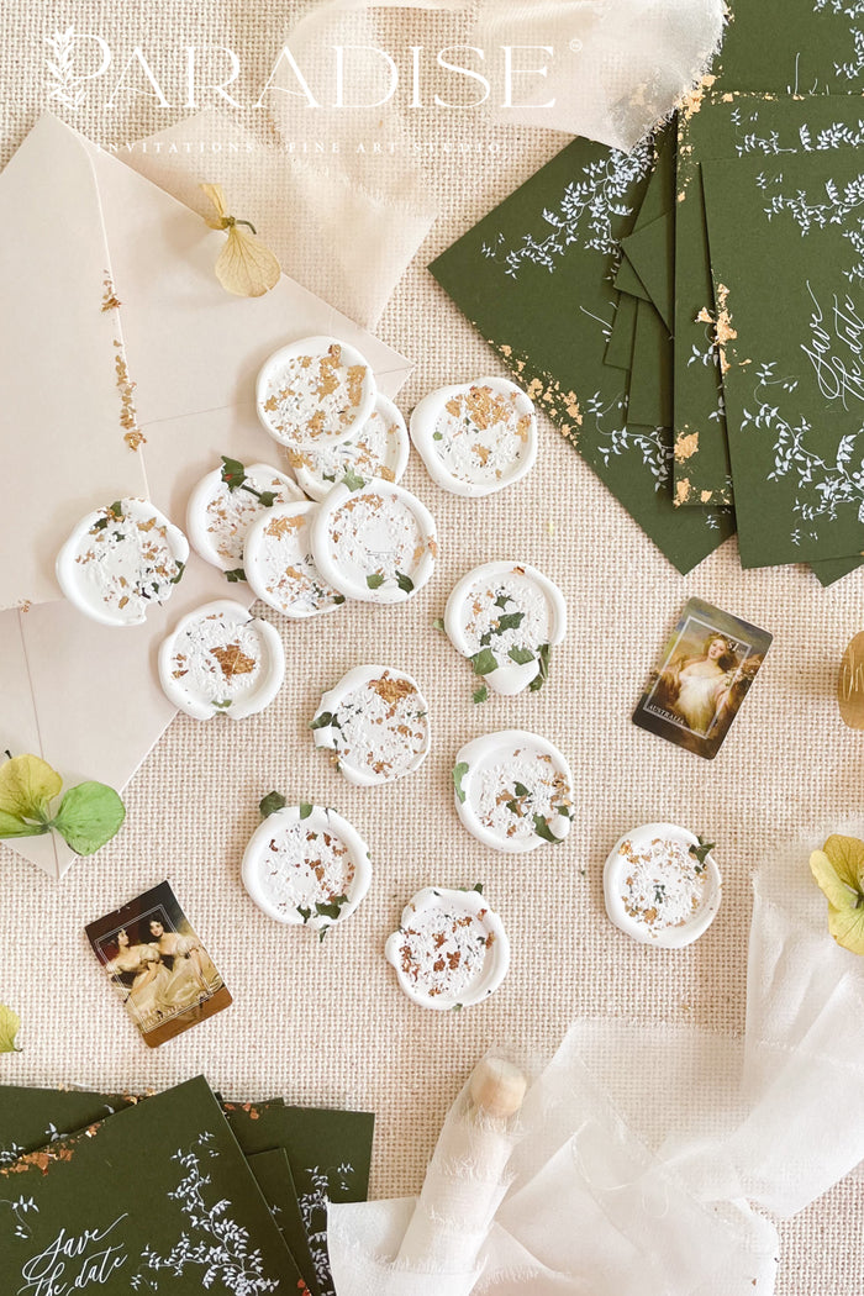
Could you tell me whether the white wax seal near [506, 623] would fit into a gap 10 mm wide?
no
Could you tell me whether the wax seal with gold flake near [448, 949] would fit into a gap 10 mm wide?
no
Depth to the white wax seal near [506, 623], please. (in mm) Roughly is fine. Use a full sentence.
Looking through the camera, the white wax seal near [506, 623] is about 295 mm away.
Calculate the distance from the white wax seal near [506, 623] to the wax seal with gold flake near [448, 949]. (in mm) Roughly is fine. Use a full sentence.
The real-world distance between the white wax seal near [506, 623] and the wax seal with gold flake near [448, 949] is approximately 80 mm.
